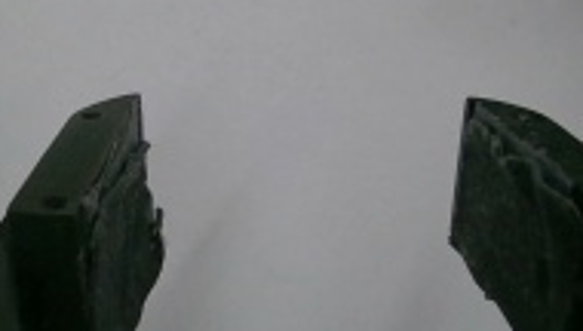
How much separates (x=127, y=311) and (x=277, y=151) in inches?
3.96

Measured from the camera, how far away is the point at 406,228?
0.600ft

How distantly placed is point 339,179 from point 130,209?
102 millimetres

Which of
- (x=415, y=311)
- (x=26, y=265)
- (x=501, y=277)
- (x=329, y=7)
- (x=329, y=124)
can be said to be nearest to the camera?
(x=26, y=265)

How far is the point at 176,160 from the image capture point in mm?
171

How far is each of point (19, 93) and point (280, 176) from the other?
0.072 meters

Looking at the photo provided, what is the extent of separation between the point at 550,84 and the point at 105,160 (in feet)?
0.611

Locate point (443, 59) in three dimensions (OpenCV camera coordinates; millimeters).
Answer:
(49, -35, 219)

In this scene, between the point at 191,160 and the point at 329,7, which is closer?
the point at 191,160

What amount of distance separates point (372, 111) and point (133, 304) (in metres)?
0.124

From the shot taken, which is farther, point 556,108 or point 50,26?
point 556,108

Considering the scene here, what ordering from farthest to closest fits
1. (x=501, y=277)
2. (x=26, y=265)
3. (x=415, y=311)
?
(x=415, y=311)
(x=501, y=277)
(x=26, y=265)

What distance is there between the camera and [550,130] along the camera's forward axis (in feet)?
0.305

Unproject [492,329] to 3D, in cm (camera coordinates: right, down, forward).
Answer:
(5.1, 4.2, 17.6)

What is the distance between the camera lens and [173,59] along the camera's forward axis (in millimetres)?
186

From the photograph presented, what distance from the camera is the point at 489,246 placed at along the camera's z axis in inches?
3.86

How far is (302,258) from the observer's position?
16.9 cm

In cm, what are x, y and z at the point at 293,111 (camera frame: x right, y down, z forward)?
(0.0, -1.5, 19.1)

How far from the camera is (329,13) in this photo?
214 millimetres

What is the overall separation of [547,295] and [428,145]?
0.388 feet

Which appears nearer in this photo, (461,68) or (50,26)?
(50,26)

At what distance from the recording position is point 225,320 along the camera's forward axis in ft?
0.509

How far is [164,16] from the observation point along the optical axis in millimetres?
193
